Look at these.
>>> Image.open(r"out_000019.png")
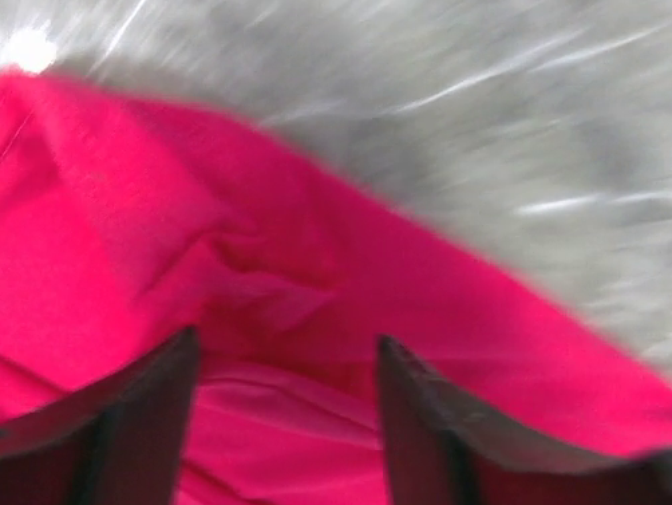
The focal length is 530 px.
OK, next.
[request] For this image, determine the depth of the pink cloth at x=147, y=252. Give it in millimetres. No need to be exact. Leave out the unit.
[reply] 157
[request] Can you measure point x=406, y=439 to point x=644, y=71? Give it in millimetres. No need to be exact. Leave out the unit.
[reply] 127
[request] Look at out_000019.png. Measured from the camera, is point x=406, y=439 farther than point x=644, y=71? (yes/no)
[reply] No.
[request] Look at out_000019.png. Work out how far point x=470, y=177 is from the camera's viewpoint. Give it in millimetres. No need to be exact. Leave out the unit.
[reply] 163
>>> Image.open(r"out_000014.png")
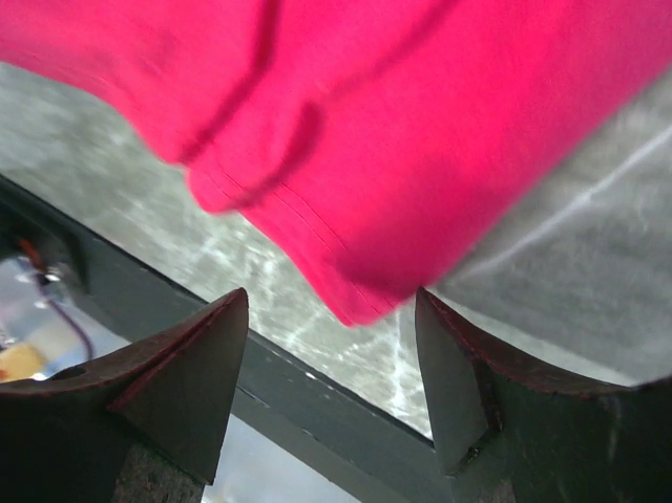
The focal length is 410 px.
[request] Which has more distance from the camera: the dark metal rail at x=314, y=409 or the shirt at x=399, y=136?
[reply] dark metal rail
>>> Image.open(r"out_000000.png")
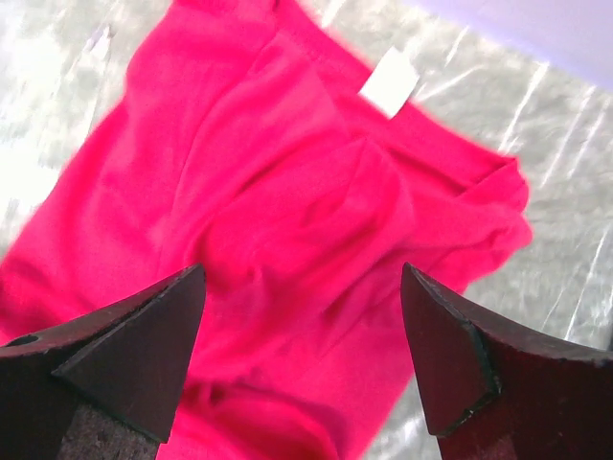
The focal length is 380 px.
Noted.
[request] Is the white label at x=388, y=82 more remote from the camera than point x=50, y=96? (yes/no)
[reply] Yes.
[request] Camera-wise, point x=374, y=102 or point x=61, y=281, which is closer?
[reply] point x=61, y=281
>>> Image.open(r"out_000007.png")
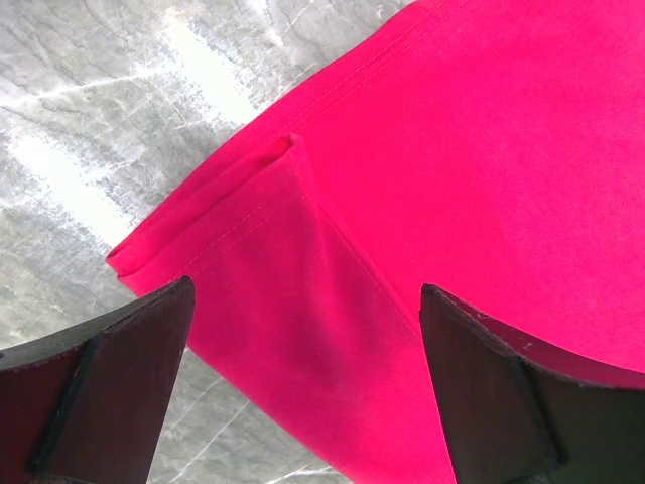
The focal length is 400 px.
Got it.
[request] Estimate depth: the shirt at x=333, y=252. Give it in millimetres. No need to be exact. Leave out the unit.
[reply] 205
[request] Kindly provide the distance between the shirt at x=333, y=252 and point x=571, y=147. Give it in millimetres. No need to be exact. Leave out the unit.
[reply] 156
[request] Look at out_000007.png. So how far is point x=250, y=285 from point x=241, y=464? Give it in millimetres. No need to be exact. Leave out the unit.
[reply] 109
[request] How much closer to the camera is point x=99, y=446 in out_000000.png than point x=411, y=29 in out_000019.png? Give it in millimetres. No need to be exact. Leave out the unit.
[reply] 65
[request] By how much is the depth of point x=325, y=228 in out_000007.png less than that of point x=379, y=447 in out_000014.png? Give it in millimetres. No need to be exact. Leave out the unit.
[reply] 42
